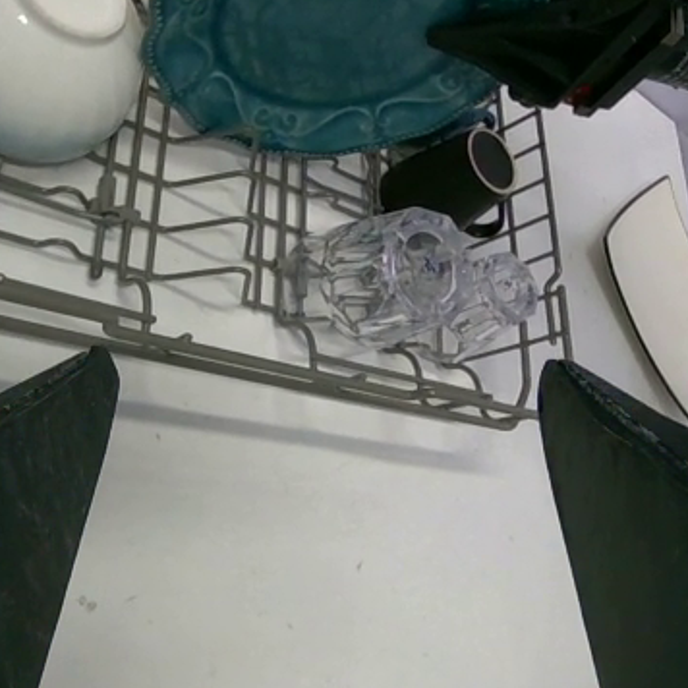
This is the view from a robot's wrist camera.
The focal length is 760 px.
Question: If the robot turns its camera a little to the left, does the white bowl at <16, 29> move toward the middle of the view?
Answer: yes

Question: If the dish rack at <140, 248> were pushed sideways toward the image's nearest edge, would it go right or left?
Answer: left

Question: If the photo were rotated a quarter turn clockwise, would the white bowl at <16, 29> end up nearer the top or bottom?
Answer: top

